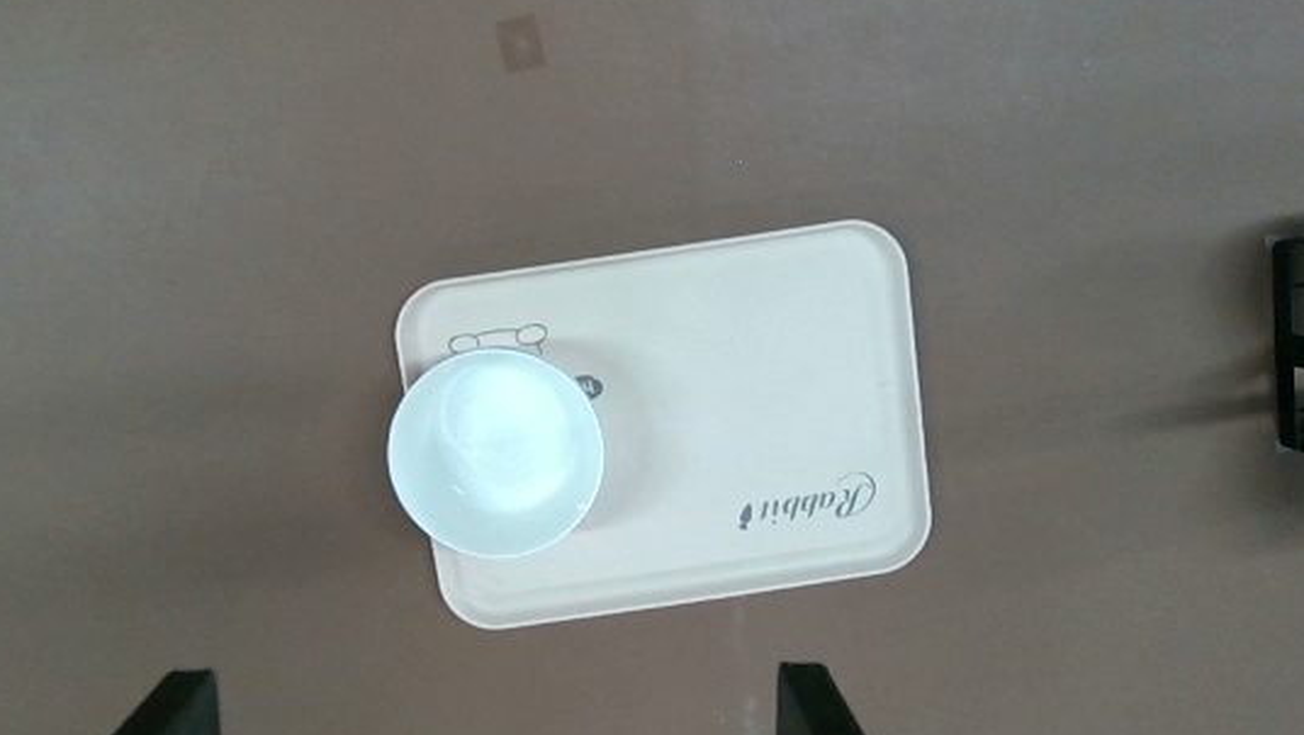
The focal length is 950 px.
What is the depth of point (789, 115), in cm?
55.1
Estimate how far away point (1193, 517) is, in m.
0.587
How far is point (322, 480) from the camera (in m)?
0.579
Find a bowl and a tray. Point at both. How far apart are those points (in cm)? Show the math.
Bowl: pixel (492, 453), depth ~ 56.2 cm
Tray: pixel (799, 390), depth ~ 57.2 cm
Gap in the image plane ~ 18.9 cm
Depth gap = 57.2 - 56.2 = 1.0 cm
Straight-line distance = sqrt(gap in the image plane**2 + depth gap**2) = sqrt(18.9**2 + 1.0**2) = 18.9 cm
